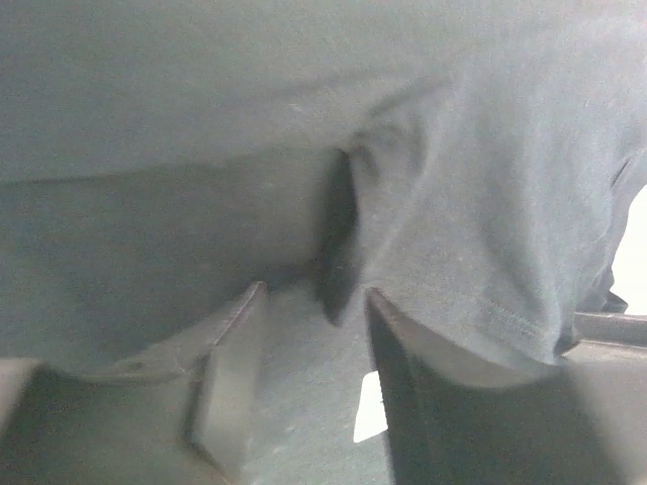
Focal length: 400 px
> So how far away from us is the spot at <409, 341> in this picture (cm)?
9.1 cm.
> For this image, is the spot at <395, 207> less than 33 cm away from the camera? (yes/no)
Yes.
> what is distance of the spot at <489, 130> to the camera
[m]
0.173 m.
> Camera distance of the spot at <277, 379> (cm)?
17.7 cm.
